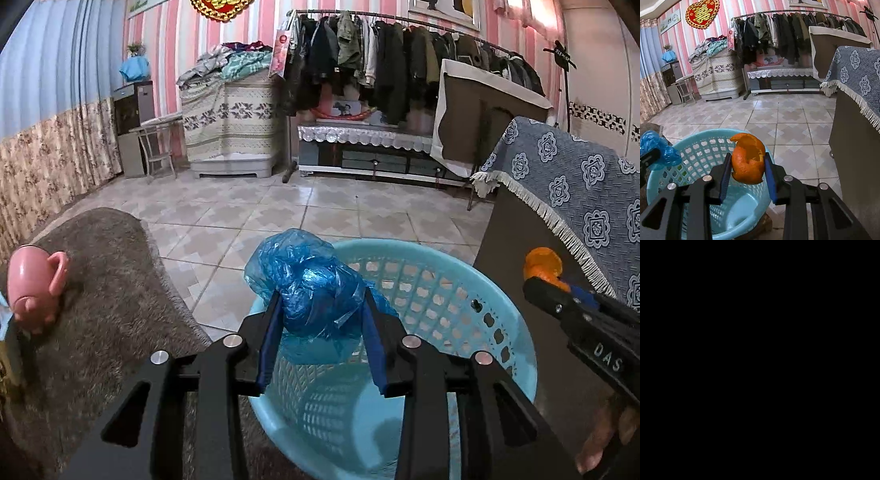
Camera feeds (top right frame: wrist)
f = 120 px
Q: How wide does the orange peel at (x=748, y=162) measure?
A: 29 mm
Q: Between the orange peel at (x=748, y=162) and the blue bag at (x=670, y=155), which is nearer the lens?
A: the orange peel
